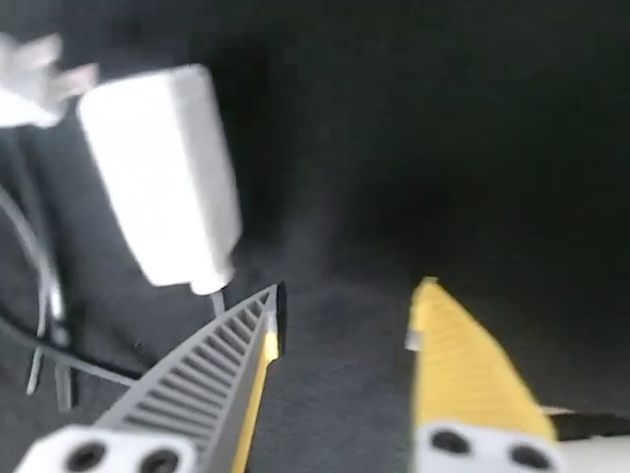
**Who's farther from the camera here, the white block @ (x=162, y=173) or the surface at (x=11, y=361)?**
surface at (x=11, y=361)

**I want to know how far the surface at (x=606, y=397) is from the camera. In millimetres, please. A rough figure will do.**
144

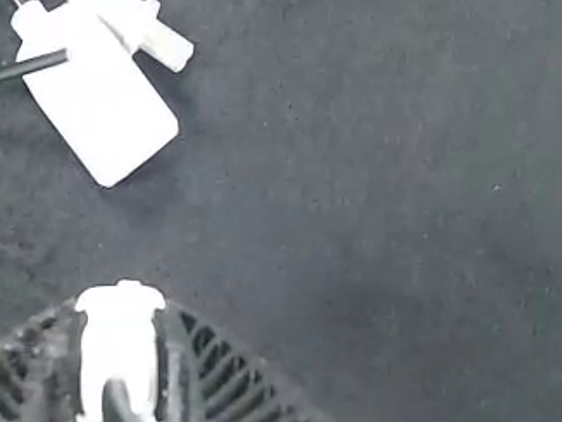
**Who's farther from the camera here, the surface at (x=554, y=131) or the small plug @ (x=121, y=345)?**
surface at (x=554, y=131)

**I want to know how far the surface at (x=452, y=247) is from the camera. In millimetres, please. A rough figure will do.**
278

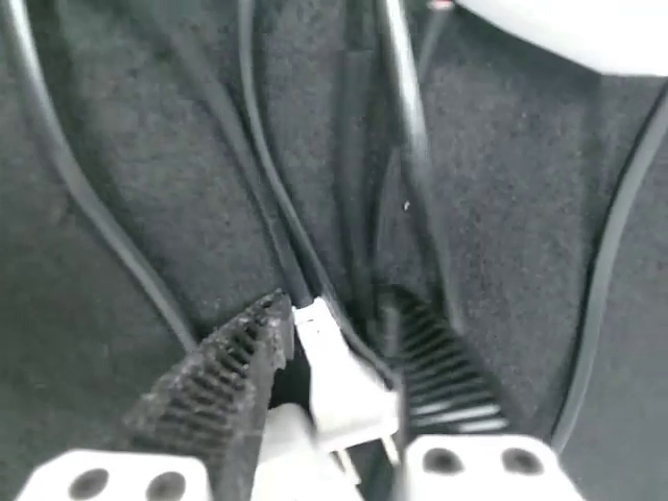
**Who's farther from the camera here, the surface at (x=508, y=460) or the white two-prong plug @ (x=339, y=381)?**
white two-prong plug @ (x=339, y=381)

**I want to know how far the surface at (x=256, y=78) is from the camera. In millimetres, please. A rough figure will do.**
97

